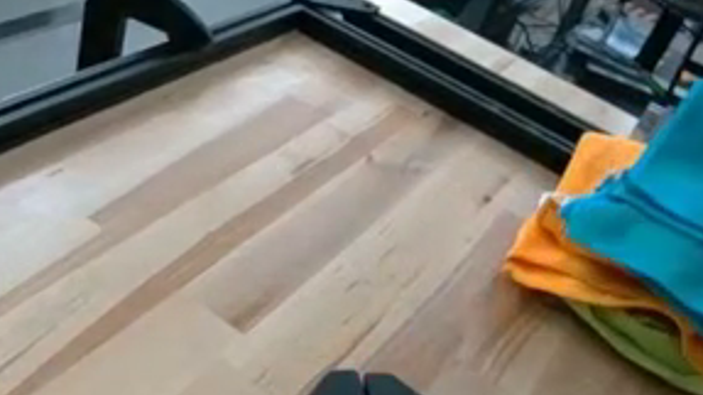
1. What's the depth of pixel column 77, row 177 in this frame? A rough figure will do.
about 46 cm
2. Let me know the depth of pixel column 327, row 94. A rough figure will do.
about 64 cm
3. pixel column 47, row 69 or pixel column 62, row 386 nearer to camera
pixel column 62, row 386
4. Estimate the camera's range to pixel column 113, row 231. A rough figure will do.
about 43 cm
5. So is pixel column 331, row 45 further from the camera than 98 cm, would you say?
no
6. the depth at pixel column 209, row 320? A rough figure will do.
about 40 cm
7. how far is it pixel column 77, row 177 to pixel column 209, row 320
A rough figure will do.
about 13 cm
